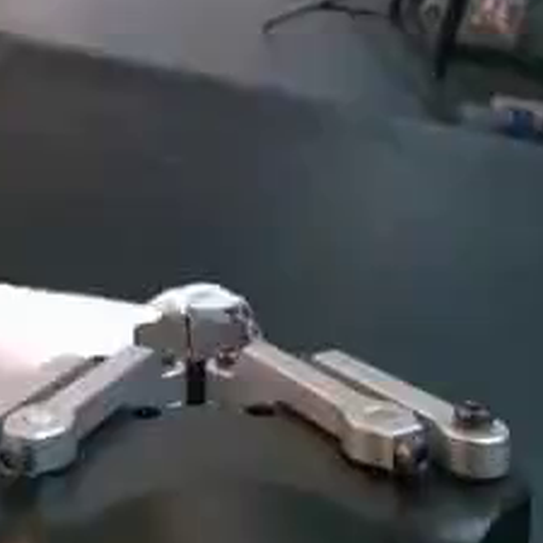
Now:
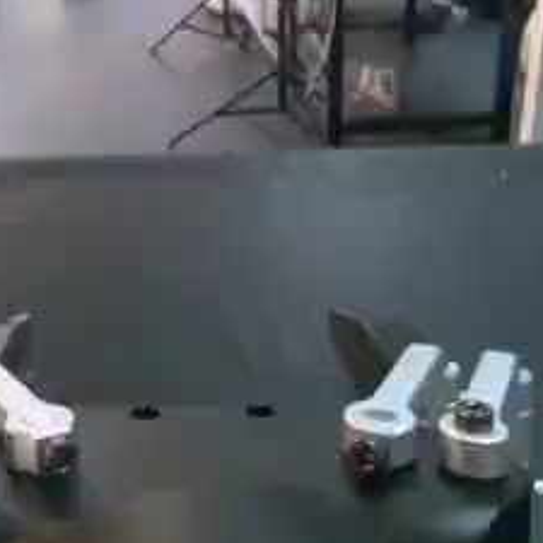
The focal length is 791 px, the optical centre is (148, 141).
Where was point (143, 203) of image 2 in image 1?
[227, 145]
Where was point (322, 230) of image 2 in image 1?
[435, 236]
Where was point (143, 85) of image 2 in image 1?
out of view
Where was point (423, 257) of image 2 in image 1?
out of view
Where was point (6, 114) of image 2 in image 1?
out of view
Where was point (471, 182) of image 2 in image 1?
out of view
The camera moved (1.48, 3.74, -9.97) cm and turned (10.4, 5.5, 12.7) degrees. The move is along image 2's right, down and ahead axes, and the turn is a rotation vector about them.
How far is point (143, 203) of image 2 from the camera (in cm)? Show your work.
In image 1: (227, 145)
Lens distortion: small
Corrected for the turn = (227, 145) rotated by (-10.4, -5.5, -12.7) degrees = (167, 279)
Parallax in y = 279 − 203 = 76 px
Pixels from centre = 279 − 141 = 138 px
Depth = (focal length × move down − pixels from centre × move ahead) ÷ parallax = (791 × 3.74 − 138 × (-9.97)) ÷ 76 = (2958.34 − (-1375.86)) ÷ 76 = 4334.2 ÷ 76 = 57.0 cm
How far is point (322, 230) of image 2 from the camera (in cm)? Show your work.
In image 1: (435, 236)
Lens distortion: small
Corrected for the turn = (435, 236) rotated by (-10.4, -5.5, -12.7) degrees = (389, 322)
Parallax in y = 322 − 230 = 92 px
Pixels from centre = 322 − 141 = 181 px
Depth = (focal length × move down − pixels from centre × move ahead) ÷ parallax = (791 × 3.74 − 181 × (-9.97)) ÷ 92 = (2958.34 − (-1804.57)) ÷ 92 = 4762.91 ÷ 92 = 51.8 cm
